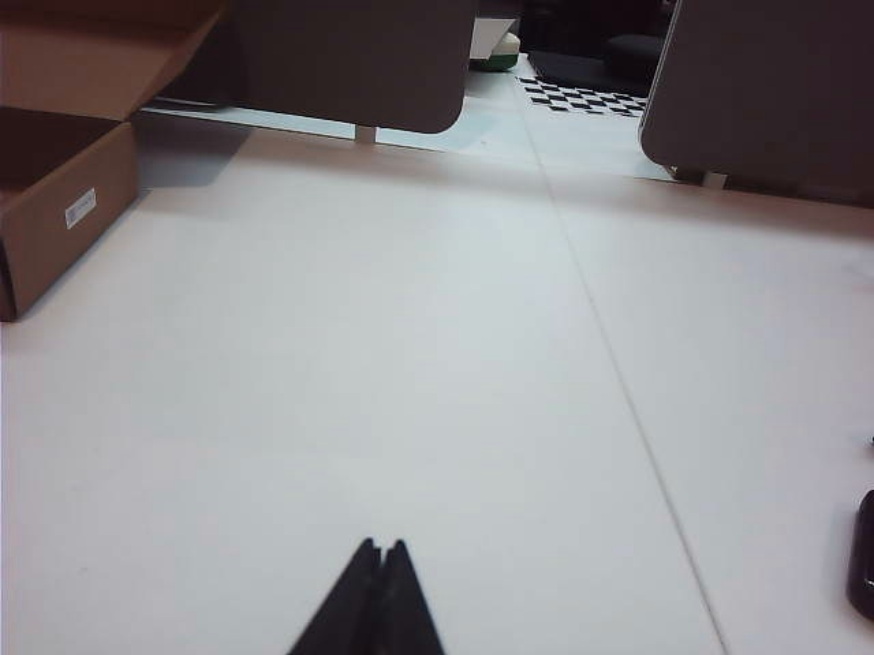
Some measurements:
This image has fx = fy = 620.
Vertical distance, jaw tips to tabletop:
13.8 cm
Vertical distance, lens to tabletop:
22.2 cm
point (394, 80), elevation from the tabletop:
7.3 cm
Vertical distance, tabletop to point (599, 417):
0.0 cm
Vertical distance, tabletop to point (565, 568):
0.0 cm
